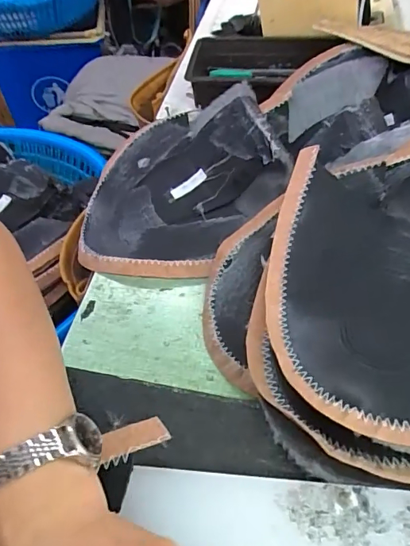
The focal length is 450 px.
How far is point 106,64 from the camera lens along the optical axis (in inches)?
48.41

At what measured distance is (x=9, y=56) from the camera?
137.7 centimetres

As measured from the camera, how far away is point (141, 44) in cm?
184.3

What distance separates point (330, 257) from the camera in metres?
0.366

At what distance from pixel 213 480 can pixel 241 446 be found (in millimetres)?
41

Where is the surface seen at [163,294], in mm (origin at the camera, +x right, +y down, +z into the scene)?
(-39, 20, 421)

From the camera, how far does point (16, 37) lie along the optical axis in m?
1.327

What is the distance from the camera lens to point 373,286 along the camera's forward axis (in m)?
0.344

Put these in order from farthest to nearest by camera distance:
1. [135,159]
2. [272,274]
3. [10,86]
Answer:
[10,86]
[135,159]
[272,274]

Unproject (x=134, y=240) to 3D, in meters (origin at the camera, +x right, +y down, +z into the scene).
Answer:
(-0.071, -0.034, 0.447)

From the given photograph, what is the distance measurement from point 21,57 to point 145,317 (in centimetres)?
133.9

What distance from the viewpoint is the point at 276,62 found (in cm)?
65.0

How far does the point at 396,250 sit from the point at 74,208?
0.519 metres

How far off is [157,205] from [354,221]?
20.3 centimetres

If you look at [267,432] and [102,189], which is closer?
[267,432]

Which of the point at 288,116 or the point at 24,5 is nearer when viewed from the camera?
the point at 288,116

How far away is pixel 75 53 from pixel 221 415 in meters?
1.458

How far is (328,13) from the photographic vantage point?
615 millimetres

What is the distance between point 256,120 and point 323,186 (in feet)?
0.346

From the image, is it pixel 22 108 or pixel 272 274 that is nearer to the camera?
pixel 272 274

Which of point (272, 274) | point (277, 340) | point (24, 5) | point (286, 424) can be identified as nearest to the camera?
point (286, 424)

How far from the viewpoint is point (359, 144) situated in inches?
17.07

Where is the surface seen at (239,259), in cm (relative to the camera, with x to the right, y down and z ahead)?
(3.1, -1.3, 40.7)
